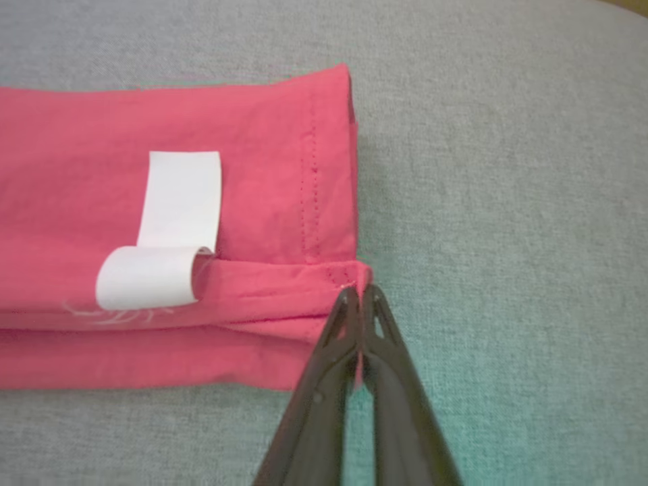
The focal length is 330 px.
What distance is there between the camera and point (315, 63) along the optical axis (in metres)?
0.181

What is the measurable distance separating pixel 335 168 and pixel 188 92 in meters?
0.075

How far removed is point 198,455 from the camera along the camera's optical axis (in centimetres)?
11.1

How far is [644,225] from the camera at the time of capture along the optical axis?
14.4cm

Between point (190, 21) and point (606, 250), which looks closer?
point (606, 250)

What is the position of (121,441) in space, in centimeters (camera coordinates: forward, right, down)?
(11.3, -6.9, 6.8)

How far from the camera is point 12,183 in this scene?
129 mm

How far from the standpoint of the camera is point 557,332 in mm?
125

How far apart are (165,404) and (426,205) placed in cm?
12.9

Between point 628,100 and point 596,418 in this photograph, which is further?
point 628,100

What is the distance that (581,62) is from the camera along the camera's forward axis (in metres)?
0.192

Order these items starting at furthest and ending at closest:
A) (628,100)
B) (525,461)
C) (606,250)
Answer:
(628,100)
(606,250)
(525,461)

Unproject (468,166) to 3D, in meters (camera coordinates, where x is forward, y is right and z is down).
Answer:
(0.156, 0.069, -0.037)

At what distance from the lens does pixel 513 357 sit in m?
0.122

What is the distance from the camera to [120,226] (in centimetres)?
12.7

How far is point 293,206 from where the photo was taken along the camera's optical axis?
12.4 cm

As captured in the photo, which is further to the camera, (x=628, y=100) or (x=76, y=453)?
(x=628, y=100)

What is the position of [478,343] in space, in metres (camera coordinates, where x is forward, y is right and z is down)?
(0.124, 0.061, 0.040)

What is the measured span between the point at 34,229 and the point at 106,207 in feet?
0.084

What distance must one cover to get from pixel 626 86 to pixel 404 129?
15.0 centimetres

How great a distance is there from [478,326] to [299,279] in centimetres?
7.5

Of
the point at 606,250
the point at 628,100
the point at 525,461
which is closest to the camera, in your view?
the point at 525,461

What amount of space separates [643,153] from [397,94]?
13.7 centimetres
